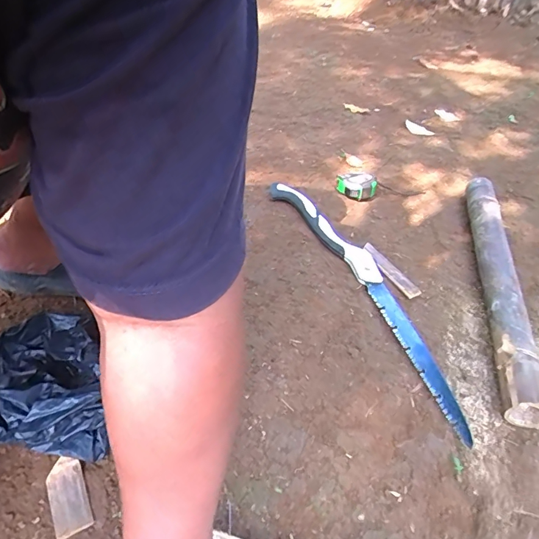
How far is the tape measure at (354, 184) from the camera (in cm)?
89.8
